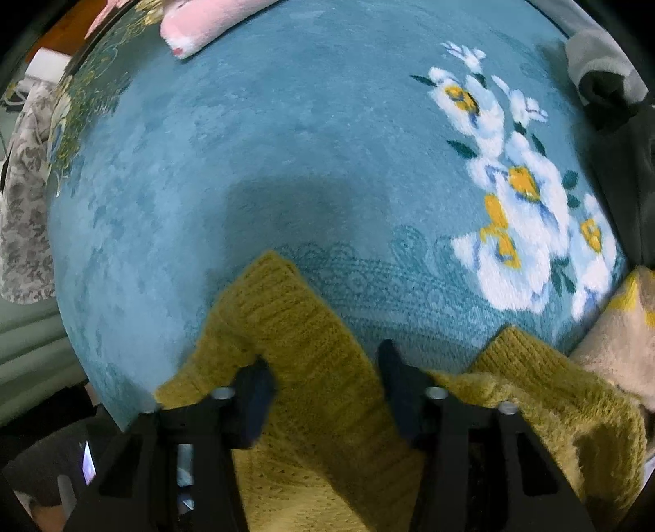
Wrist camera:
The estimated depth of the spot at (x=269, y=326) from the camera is 11 centimetres.
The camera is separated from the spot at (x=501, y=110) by 10 centimetres.
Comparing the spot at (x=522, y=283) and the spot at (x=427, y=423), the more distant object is the spot at (x=522, y=283).
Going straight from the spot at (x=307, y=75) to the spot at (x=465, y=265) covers 15 centimetres.
